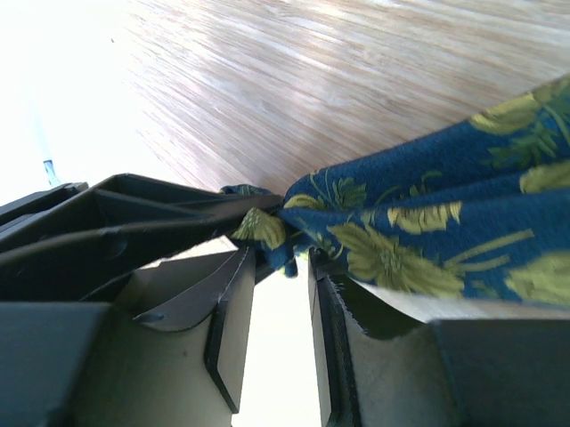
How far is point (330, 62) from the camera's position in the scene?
0.406 feet

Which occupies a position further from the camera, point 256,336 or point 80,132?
point 80,132

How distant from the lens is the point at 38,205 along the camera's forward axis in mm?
133

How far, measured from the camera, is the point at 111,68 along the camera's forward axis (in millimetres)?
274

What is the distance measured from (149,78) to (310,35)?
0.148m

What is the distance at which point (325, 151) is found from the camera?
0.139m

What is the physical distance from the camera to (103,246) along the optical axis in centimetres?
10.6

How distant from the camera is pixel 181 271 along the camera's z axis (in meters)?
0.161

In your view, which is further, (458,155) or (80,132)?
(80,132)

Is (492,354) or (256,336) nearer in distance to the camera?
(492,354)

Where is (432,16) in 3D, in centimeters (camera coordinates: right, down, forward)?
(4.0, -5.4, 9.5)

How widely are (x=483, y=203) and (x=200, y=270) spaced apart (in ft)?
0.387

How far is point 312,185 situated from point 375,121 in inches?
1.35

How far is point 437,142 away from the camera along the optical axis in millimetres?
100

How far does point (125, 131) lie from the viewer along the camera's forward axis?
29.7cm

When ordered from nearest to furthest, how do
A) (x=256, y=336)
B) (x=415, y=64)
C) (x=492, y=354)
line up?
(x=492, y=354) < (x=415, y=64) < (x=256, y=336)

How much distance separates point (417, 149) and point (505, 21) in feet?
0.121

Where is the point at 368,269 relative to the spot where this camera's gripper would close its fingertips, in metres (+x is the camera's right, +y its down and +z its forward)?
(0.032, 0.002, -0.026)

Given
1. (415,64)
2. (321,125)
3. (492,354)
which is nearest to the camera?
(492,354)

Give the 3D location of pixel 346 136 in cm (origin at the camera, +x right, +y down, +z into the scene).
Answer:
(2.2, -2.8, 12.9)

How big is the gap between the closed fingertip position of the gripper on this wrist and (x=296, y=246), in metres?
0.008

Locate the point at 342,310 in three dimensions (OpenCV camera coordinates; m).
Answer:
(0.013, 0.023, 0.083)

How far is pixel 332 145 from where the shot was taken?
0.135 m

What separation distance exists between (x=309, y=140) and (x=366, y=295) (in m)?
0.073

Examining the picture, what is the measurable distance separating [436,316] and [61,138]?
0.547m

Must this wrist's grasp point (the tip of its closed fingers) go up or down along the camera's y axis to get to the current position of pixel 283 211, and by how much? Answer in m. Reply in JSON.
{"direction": "up", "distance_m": 0.019}

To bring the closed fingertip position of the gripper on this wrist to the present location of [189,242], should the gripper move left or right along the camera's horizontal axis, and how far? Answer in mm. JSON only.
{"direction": "left", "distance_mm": 33}
